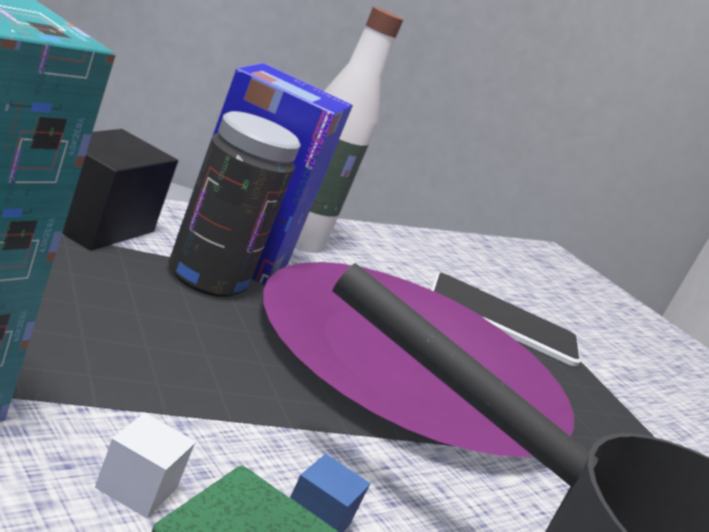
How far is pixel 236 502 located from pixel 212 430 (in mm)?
110

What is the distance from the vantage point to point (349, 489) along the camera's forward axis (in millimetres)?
476

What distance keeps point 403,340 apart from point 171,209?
38.2 cm

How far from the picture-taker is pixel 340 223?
3.155 ft

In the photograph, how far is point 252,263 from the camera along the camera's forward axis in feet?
2.252

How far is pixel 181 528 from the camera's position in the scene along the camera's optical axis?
1.290 feet

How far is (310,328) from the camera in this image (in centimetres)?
68.3

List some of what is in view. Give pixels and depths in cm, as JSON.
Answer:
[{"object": "phone", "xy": [512, 320], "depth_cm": 87.8}, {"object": "jar", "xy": [233, 205], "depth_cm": 65.0}, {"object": "block", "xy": [144, 465], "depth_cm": 43.3}, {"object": "plate", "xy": [395, 372], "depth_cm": 68.3}]

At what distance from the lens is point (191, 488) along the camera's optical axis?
47.4cm

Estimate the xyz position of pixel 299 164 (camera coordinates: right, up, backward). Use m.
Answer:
(-0.044, 0.081, -0.704)

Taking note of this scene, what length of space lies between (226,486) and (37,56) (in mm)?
216

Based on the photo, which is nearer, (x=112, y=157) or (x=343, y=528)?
(x=343, y=528)

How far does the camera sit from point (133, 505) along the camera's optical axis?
17.38 inches

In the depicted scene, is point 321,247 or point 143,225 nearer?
point 143,225

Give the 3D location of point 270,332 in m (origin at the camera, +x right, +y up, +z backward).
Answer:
(-0.063, -0.051, -0.670)

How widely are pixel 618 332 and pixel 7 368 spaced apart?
28.97 inches

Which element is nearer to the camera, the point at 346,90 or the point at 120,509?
the point at 120,509

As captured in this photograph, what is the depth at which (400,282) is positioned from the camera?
2.709 ft
